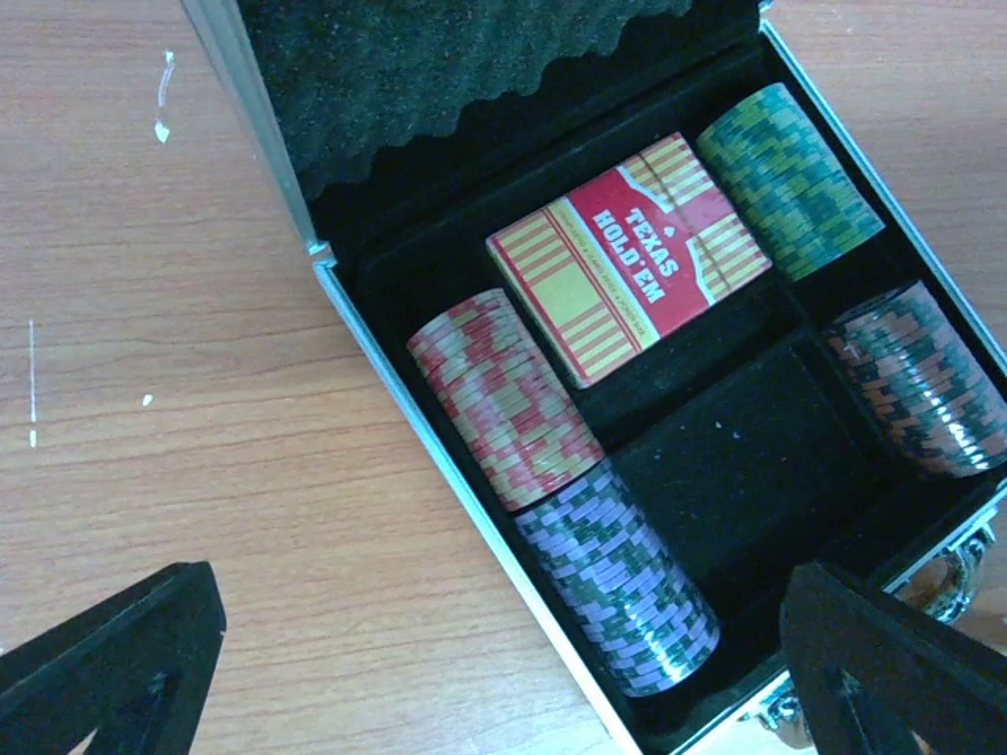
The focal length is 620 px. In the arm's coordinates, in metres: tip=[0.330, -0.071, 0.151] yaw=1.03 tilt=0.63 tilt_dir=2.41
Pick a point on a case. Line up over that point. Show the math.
Case: pixel (760, 464)
Spot straight below the gripper: (452, 539)
Offset right in the image ~ 0.123 m
Offset up in the image ~ 0.028 m
Image right, in the arm's axes = (cos(yaw), sin(yaw)) = (cos(1.03), sin(1.03)) = (0.515, 0.857)
Image up, in the arm's axes = (-sin(yaw), cos(yaw)) = (-0.857, 0.515)
Move = offset right * image right + offset up * image up = 0.123 * (0.515, 0.857) + 0.028 * (-0.857, 0.515) = (0.039, 0.120) m
Goal = tip + move = (0.330, -0.071) + (0.039, 0.120) = (0.369, 0.049) m
Length of the move = sqrt(0.039**2 + 0.120**2) = 0.126 m
Lined up before moving (within 0.02 m)? 0.126 >= 0.02, so no
